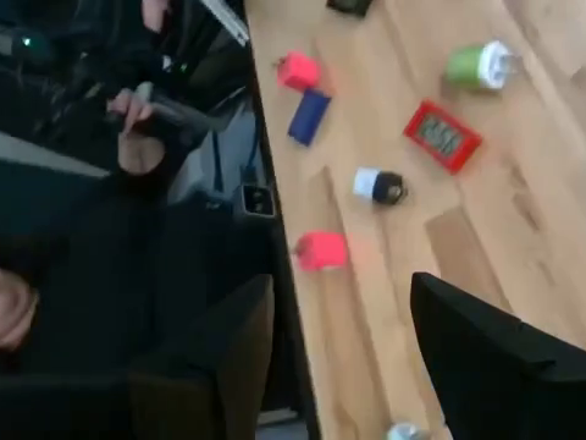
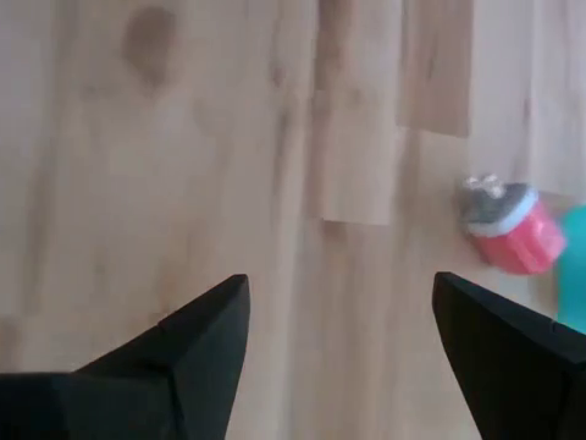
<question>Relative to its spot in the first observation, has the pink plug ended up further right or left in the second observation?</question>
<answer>Right.</answer>
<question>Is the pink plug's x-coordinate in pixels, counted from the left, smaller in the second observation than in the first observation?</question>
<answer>No.</answer>
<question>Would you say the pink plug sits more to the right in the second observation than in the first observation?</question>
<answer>Yes.</answer>
